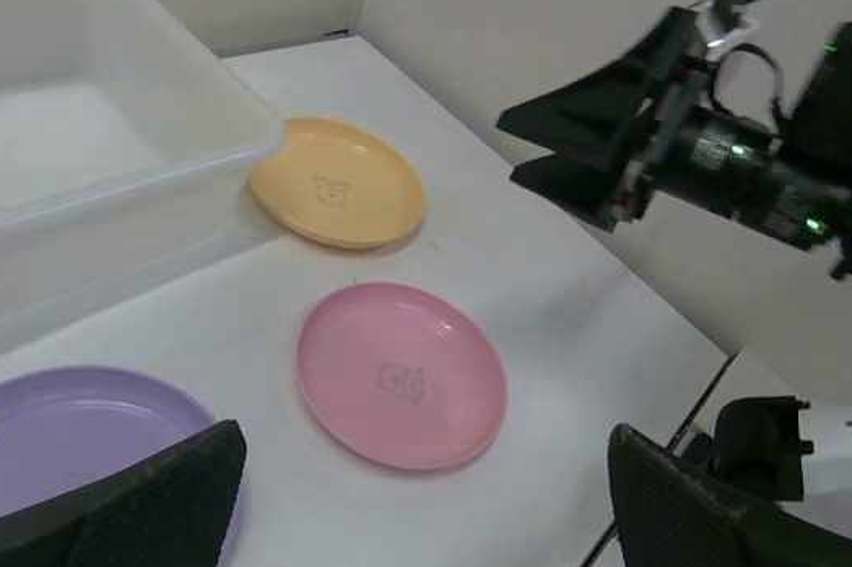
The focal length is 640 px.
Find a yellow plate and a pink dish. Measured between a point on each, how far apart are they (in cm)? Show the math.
Yellow plate: pixel (337, 184), depth ≈ 71.5 cm
Pink dish: pixel (402, 377), depth ≈ 59.1 cm
Gap in the image plane ≈ 22.8 cm
Depth gap = 71.5 - 59.1 = 12.4 cm
Total distance = √(gap in the image plane² + depth gap²) = √(22.8² + 12.4²) = 26.0 cm
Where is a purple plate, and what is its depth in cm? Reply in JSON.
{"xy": [44, 434], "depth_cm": 44.2}
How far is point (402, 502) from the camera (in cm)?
51.7
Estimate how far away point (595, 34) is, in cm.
75.6
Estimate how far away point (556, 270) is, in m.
0.78
